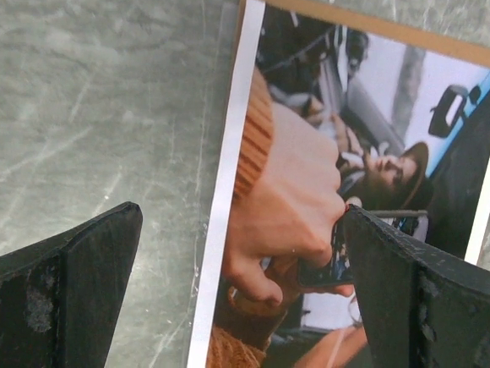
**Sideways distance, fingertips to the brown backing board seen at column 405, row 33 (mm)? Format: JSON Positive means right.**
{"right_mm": 139}

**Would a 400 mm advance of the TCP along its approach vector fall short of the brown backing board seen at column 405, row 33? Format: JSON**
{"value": false}

